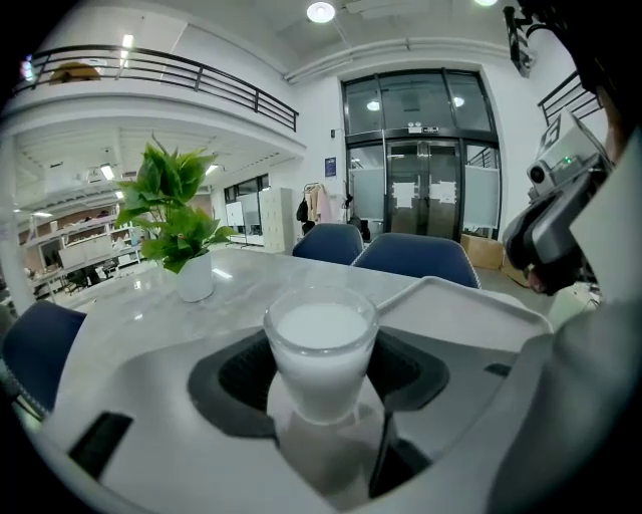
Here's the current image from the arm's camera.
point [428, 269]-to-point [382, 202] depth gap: 2.85 meters.
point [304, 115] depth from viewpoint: 3.18 meters.
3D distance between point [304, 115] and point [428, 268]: 4.67 meters.
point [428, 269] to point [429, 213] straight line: 3.29 meters.
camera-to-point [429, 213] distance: 2.81 meters.
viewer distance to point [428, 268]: 0.39 meters.
